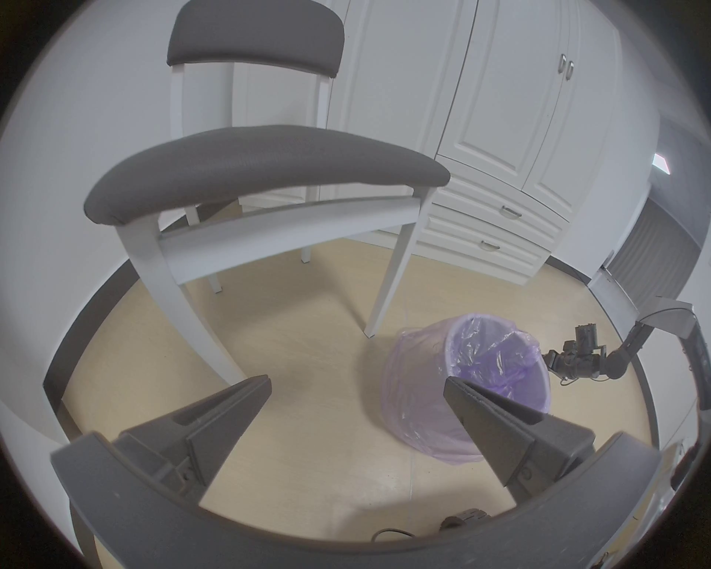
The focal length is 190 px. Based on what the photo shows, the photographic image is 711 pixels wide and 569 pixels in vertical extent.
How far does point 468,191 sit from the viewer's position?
63.2 centimetres

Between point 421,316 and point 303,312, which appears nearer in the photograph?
point 303,312

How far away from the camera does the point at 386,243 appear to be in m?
0.875

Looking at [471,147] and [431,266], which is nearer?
[471,147]

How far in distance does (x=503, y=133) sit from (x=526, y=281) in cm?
80.9

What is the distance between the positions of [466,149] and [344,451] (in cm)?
94.8

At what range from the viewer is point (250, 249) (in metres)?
0.146

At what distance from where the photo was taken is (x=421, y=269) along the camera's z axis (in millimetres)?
813

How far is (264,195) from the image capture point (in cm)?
77.0

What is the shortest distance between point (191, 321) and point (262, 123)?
765 mm

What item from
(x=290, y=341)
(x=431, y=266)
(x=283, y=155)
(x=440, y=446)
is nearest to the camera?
(x=283, y=155)

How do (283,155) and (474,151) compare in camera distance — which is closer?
(283,155)

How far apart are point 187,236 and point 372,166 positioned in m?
0.152

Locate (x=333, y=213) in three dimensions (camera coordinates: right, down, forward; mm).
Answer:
(-21, -70, 181)

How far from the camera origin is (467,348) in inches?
12.68

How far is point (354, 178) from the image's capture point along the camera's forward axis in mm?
141

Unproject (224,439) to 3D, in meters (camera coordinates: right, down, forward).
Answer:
(-0.050, 0.059, 0.051)

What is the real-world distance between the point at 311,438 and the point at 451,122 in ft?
3.200

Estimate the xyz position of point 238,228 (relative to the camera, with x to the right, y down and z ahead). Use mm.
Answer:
(-89, -43, 130)

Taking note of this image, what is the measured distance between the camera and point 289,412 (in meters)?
0.352

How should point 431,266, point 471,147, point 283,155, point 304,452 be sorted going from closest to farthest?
point 283,155 → point 304,452 → point 471,147 → point 431,266

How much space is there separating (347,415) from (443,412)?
241 mm

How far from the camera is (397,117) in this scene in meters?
0.507
